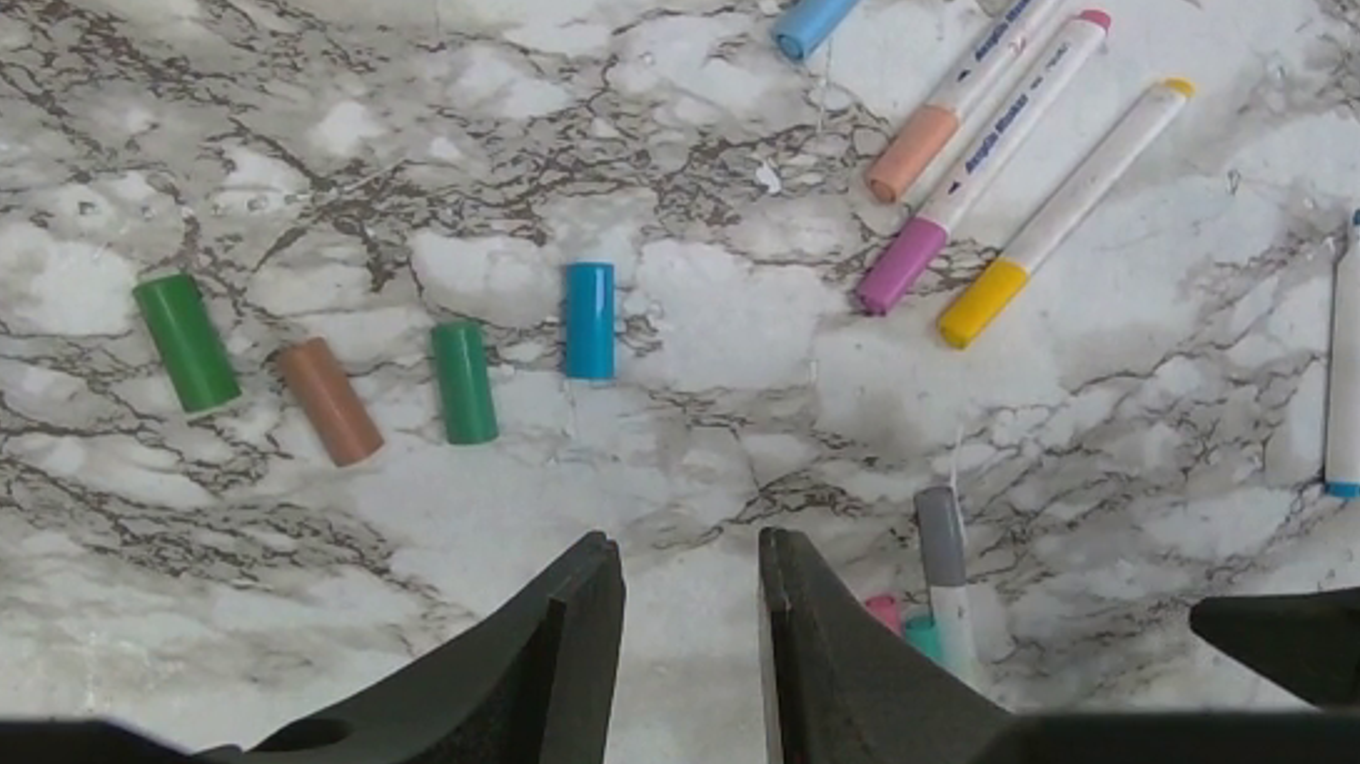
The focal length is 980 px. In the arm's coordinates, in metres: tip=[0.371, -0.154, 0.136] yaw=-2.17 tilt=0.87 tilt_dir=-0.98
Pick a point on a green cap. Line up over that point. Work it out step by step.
Green cap: at (190, 348)
Going straight down, the gripper lands at: (521, 464)
Error right in the image ≈ -0.075 m
Error up in the image ≈ 0.031 m
Image right, in the arm's axes = (cos(yaw), sin(yaw)) = (cos(-2.17), sin(-2.17)) = (-0.564, -0.826)
Image up, in the arm's axes = (-sin(yaw), cos(yaw)) = (0.826, -0.564)
Move = error right × image right + error up × image up = -0.075 × (-0.564, -0.826) + 0.031 × (0.826, -0.564) = (0.068, 0.044) m
Target = tip + move = (0.371, -0.154) + (0.068, 0.044) = (0.439, -0.110) m
Length of the move = √(0.068² + 0.044²) = 0.081 m
Lined up already (within 0.02 m)? 0.081 ≥ 0.02, so no
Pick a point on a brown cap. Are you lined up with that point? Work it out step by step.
Brown cap: at (313, 373)
Going straight down, the gripper lands at: (521, 464)
Error right in the image ≈ -0.050 m
Error up in the image ≈ 0.025 m
Image right, in the arm's axes = (cos(yaw), sin(yaw)) = (cos(-2.17), sin(-2.17)) = (-0.564, -0.826)
Image up, in the arm's axes = (-sin(yaw), cos(yaw)) = (0.826, -0.564)
Move = error right × image right + error up × image up = -0.050 × (-0.564, -0.826) + 0.025 × (0.826, -0.564) = (0.049, 0.027) m
Target = tip + move = (0.371, -0.154) + (0.049, 0.027) = (0.420, -0.127) m
Length of the move = √(0.049² + 0.027²) = 0.056 m
Lined up (within 0.02 m)? 0.056 ≥ 0.02, so no
